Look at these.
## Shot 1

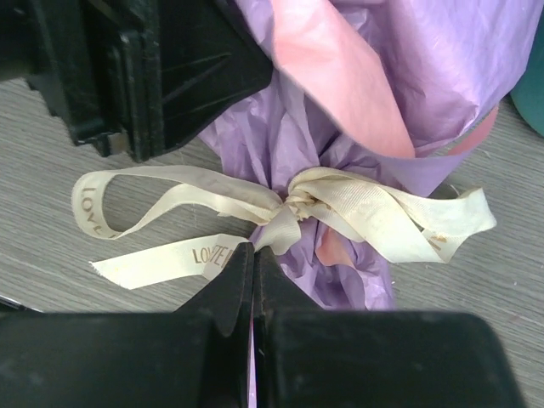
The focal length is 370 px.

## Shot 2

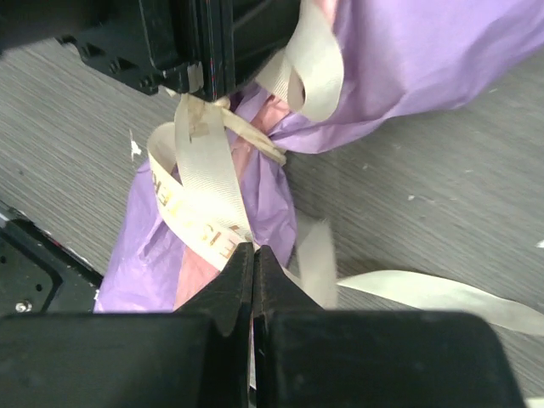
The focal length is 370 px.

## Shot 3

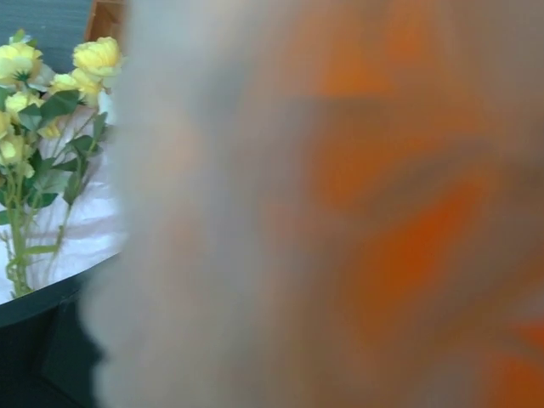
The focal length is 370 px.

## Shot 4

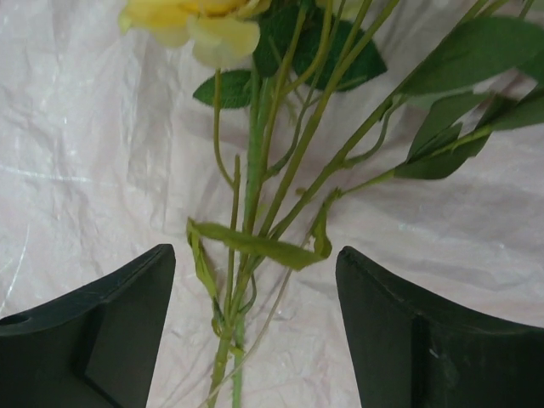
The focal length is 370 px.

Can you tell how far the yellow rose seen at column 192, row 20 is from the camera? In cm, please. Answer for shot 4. ~12.0 cm
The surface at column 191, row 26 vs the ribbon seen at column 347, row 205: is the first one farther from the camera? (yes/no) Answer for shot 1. No
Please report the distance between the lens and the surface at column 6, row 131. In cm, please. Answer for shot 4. ~20.8 cm
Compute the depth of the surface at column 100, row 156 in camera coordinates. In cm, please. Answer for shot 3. ~47.1 cm
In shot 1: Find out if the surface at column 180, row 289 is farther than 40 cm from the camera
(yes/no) No
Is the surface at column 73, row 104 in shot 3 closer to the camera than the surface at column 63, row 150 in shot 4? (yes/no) No
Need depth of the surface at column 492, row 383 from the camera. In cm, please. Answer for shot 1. ~3.1 cm
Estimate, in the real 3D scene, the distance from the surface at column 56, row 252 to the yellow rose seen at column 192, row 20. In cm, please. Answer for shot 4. ~18.6 cm
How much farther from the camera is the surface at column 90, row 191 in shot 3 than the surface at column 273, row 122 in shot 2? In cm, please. 27.6 cm
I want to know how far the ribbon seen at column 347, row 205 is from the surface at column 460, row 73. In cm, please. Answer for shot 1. ~6.8 cm
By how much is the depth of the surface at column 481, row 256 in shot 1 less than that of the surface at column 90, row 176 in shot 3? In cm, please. 23.0 cm
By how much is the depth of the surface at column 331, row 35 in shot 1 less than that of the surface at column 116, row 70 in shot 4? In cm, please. 4.5 cm
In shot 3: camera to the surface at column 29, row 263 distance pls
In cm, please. ~44.6 cm
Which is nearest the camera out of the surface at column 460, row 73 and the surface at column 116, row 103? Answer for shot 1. The surface at column 116, row 103
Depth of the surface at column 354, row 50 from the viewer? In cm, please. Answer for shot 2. ~16.6 cm
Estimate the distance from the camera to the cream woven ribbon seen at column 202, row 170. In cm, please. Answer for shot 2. ~16.5 cm
